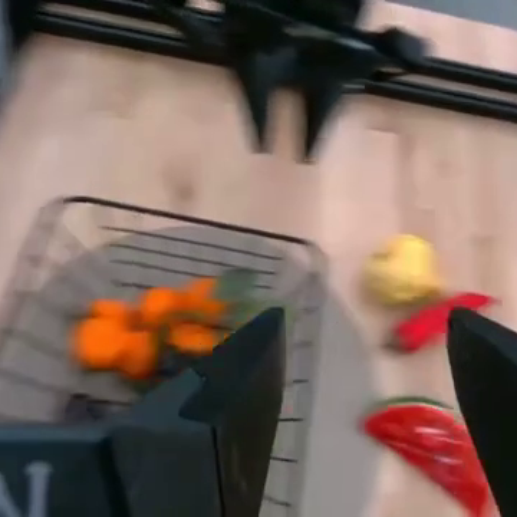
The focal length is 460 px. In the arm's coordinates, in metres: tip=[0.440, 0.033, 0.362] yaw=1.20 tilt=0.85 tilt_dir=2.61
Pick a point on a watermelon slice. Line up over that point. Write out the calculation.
Watermelon slice: pixel (412, 424)
Going straight down, the gripper lands at: (249, 454)
Offset right in the image ≈ 0.157 m
Offset up in the image ≈ 0.028 m
Image right, in the arm's axes = (cos(yaw), sin(yaw)) = (cos(1.20), sin(1.20)) = (0.362, 0.932)
Image up, in the arm's axes = (-sin(yaw), cos(yaw)) = (-0.932, 0.362)
Move = offset right × image right + offset up × image up = 0.157 × (0.362, 0.932) + 0.028 × (-0.932, 0.362) = (0.031, 0.156) m
New position = tip + move = (0.440, 0.033) + (0.031, 0.156) = (0.471, 0.189) m
Distance to move = √(0.031² + 0.156²) = 0.159 m
Lined up to begin with (within 0.02 m)? 0.159 ≥ 0.02, so no
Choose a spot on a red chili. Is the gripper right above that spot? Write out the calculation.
Red chili: pixel (422, 328)
Going straight down, the gripper lands at: (249, 454)
Offset right in the image ≈ 0.177 m
Offset up in the image ≈ 0.128 m
Image right, in the arm's axes = (cos(yaw), sin(yaw)) = (cos(1.20), sin(1.20)) = (0.362, 0.932)
Image up, in the arm's axes = (-sin(yaw), cos(yaw)) = (-0.932, 0.362)
Move = offset right × image right + offset up × image up = 0.177 × (0.362, 0.932) + 0.128 × (-0.932, 0.362) = (-0.055, 0.211) m
New position = tip + move = (0.440, 0.033) + (-0.055, 0.211) = (0.385, 0.244) m
Distance to move = √((-0.055)² + 0.211²) = 0.218 m
Lined up (within 0.02 m)? 0.218 ≥ 0.02, so no
